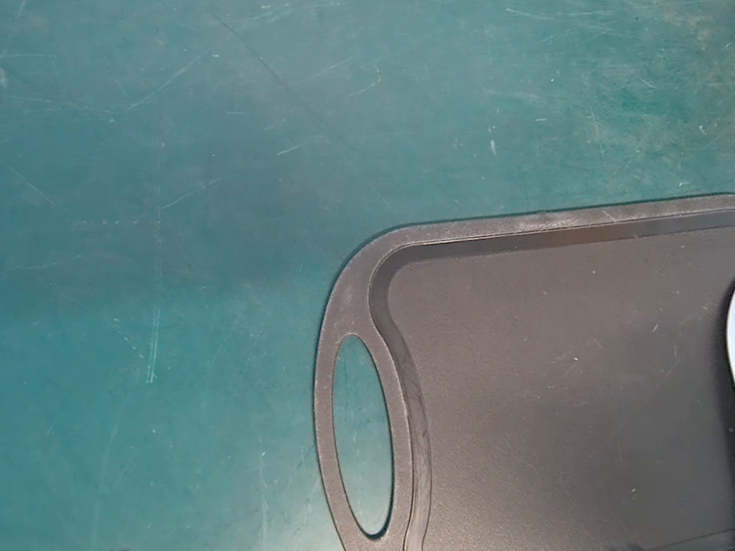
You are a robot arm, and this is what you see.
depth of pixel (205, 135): 266mm
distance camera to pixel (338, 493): 248mm
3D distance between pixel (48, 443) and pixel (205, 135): 163mm
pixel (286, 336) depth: 256mm
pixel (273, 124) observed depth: 272mm
